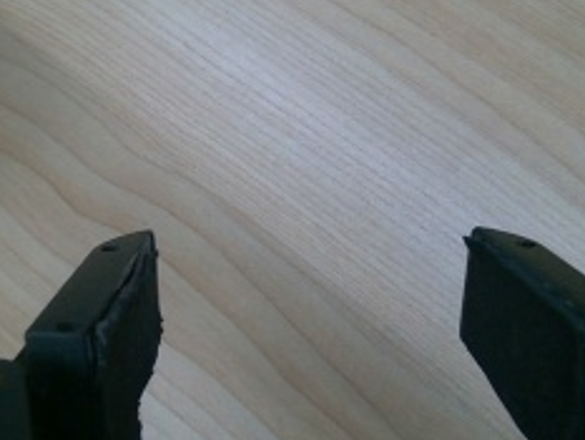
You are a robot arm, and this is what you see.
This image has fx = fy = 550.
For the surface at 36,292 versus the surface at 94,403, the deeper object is the surface at 36,292.
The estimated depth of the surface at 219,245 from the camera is 173 millimetres.
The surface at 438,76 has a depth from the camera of 189 millimetres.
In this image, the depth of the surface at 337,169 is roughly 179 millimetres.
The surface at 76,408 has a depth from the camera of 68 millimetres.
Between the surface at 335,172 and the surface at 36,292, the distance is 104 millimetres.
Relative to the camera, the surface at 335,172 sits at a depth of 179 millimetres.
